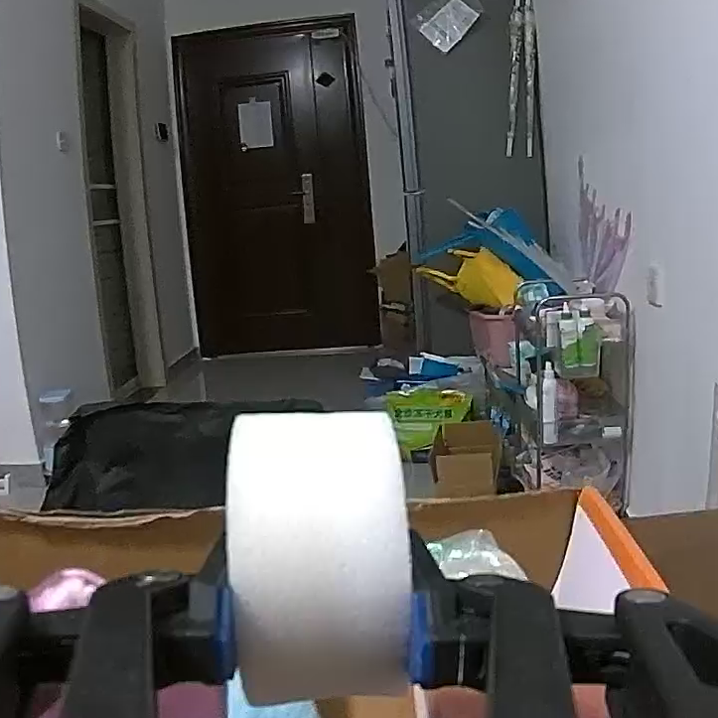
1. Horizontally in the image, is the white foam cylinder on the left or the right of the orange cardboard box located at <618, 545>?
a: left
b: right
a
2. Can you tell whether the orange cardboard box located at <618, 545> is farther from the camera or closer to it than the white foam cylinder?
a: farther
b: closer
a
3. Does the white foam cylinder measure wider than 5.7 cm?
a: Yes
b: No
b
